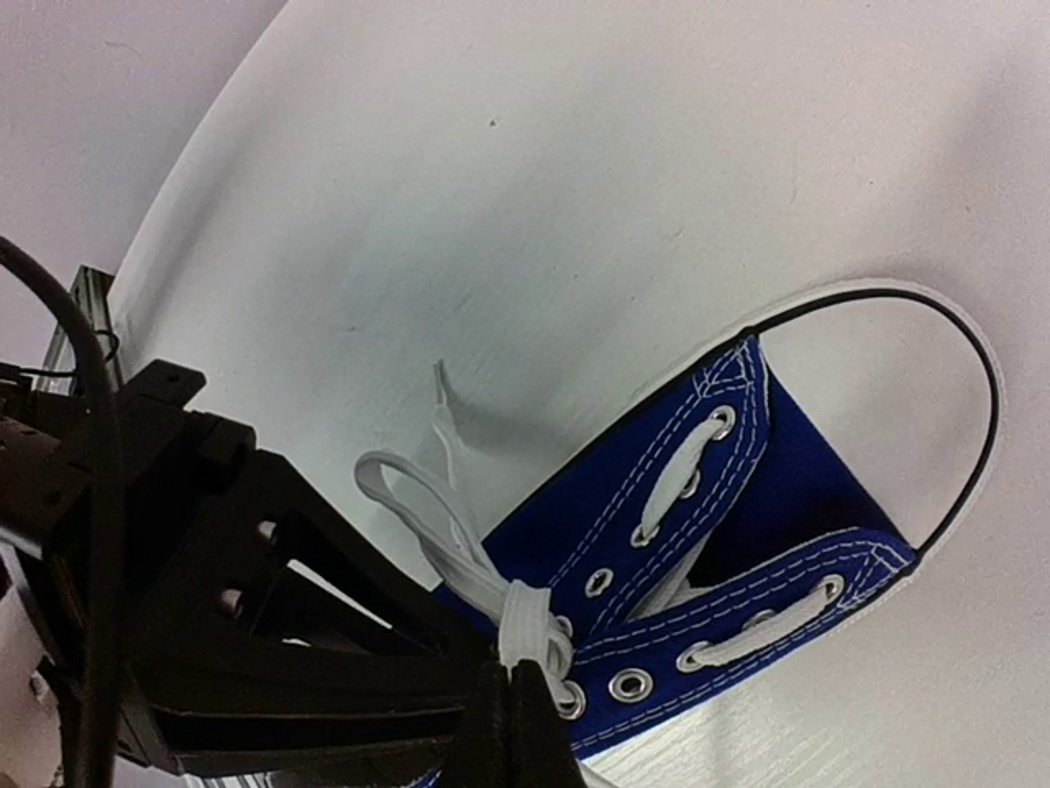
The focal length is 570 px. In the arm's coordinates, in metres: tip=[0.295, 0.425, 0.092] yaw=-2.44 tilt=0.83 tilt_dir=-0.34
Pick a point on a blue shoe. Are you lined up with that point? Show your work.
Blue shoe: pixel (722, 544)
Going straight down, the gripper lands at: (588, 646)
Error right in the picture ≈ 0.028 m
Error up in the picture ≈ 0.022 m
Picture right, in the arm's axes = (cos(yaw), sin(yaw)) = (cos(-2.44), sin(-2.44)) = (-0.764, -0.645)
Picture up, in the arm's axes = (-sin(yaw), cos(yaw)) = (0.645, -0.764)
Move = error right × picture right + error up × picture up = 0.028 × (-0.764, -0.645) + 0.022 × (0.645, -0.764) = (-0.007, -0.035) m
New position = tip + move = (0.295, 0.425) + (-0.007, -0.035) = (0.288, 0.390) m
Distance to move = √((-0.007)² + (-0.035)²) = 0.036 m
Lined up (within 0.02 m)? 0.036 ≥ 0.02, so no
